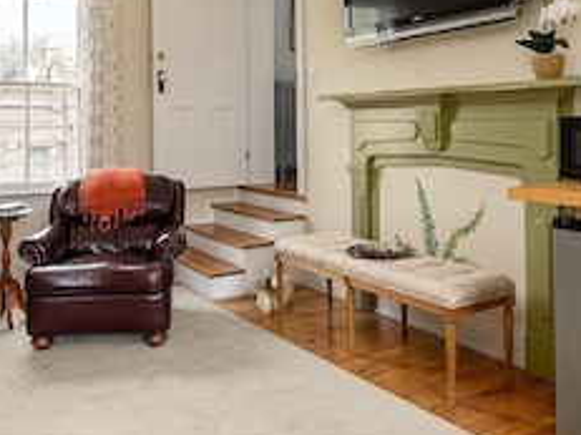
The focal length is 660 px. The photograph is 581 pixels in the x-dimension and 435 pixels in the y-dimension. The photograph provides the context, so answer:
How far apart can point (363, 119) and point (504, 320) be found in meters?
1.63

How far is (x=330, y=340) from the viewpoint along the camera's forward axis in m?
3.84

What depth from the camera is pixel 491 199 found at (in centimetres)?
354

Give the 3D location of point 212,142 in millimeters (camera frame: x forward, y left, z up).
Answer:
(5519, 658, 661)

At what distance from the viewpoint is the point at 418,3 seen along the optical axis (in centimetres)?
357

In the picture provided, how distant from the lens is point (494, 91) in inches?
127

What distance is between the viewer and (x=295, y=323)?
13.7 ft

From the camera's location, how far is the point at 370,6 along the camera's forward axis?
12.9 ft

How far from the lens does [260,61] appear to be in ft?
18.5

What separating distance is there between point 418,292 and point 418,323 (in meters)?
1.05

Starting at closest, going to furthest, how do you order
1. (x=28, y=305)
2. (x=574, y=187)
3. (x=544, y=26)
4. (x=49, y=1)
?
1. (x=574, y=187)
2. (x=544, y=26)
3. (x=28, y=305)
4. (x=49, y=1)

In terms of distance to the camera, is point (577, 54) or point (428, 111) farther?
point (428, 111)

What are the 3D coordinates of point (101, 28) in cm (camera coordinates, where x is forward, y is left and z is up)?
(489, 145, 146)

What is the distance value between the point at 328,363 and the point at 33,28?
3.30 m

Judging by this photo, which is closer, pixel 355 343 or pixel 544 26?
pixel 544 26

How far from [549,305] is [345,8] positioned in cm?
219

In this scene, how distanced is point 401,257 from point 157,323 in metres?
1.36

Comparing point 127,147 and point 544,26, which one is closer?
point 544,26

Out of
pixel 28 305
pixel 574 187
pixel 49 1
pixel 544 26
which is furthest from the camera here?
pixel 49 1

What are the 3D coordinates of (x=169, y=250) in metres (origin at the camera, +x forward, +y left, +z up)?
(3.80, 0.68, -0.16)

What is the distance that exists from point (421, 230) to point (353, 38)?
50.2 inches

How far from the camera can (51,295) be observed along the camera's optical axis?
11.9ft

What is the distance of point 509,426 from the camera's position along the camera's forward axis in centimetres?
281
